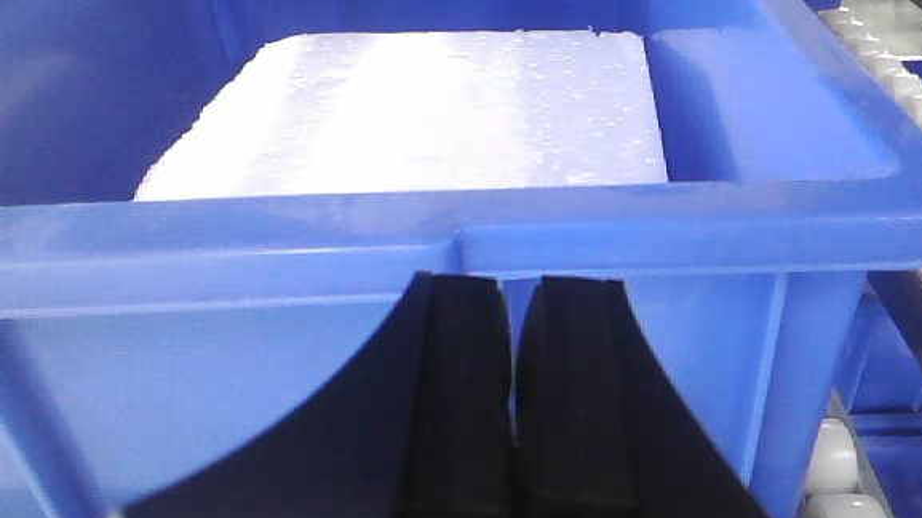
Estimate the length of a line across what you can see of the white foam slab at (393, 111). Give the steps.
True size: about 24.5 cm
Opposite edges: (199, 118), (653, 103)
Size in pixels = sqrt((653 - 199)^2 + (118 - 103)^2) = 454 px
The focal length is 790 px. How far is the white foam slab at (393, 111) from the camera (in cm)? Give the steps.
Distance from the camera = focal length * true size / size in pixels = 790 * 24.5 / 454 = 42.6 cm
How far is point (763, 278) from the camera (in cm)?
18.7
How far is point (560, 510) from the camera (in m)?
0.072
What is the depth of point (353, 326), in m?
0.187
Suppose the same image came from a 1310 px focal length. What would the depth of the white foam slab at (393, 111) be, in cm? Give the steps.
Distance from the camera = focal length * true size / size in pixels = 1310 * 24.5 / 454 = 70.7 cm
